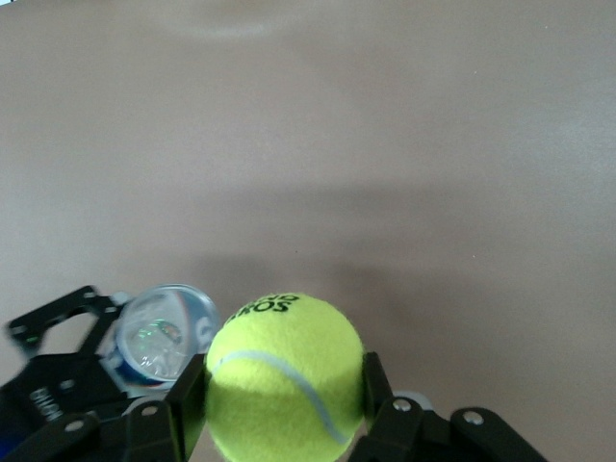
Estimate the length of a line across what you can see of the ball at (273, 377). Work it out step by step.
True size ~ 5.5 cm
Endpoints: (210, 377), (362, 377)
Apparent size = 362 - 210 = 152 px
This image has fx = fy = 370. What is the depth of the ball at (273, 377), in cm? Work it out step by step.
Distance = focal length * true size / apparent size = 370 * 5.5 / 152 = 13.4 cm
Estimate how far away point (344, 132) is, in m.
0.43
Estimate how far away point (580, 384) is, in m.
0.37
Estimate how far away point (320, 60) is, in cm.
42.8
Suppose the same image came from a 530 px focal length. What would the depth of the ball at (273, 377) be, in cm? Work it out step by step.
Distance = focal length * true size / apparent size = 530 * 5.5 / 152 = 19.2 cm
